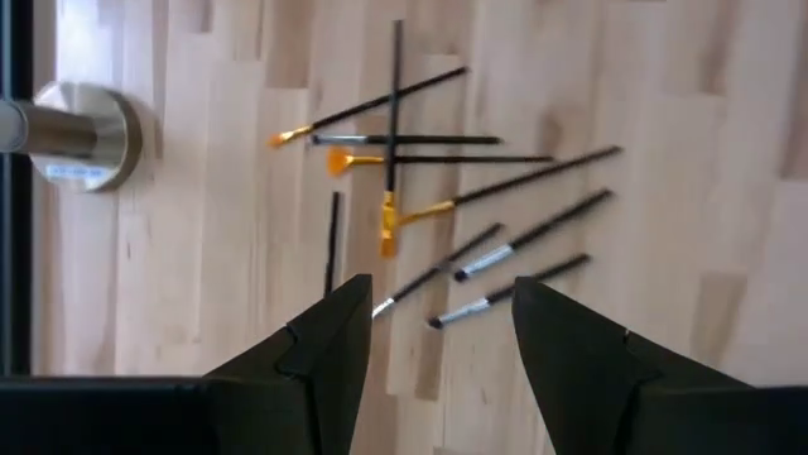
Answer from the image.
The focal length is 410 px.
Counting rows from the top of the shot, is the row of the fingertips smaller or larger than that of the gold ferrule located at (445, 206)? larger
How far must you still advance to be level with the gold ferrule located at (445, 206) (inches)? 8 inches
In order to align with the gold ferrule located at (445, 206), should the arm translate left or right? right
